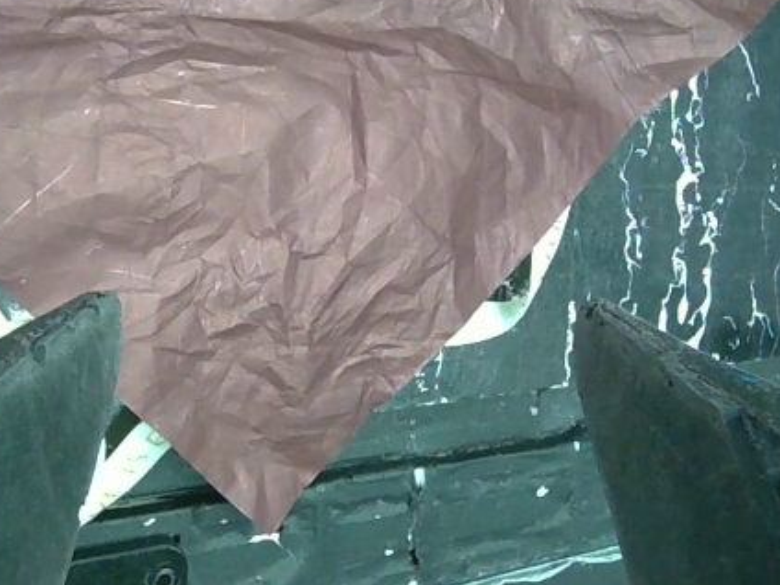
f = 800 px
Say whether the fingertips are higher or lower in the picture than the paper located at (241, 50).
Lower.
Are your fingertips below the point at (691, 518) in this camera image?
No.
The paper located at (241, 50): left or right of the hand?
Left.
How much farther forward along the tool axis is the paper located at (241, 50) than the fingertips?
0.169 metres.
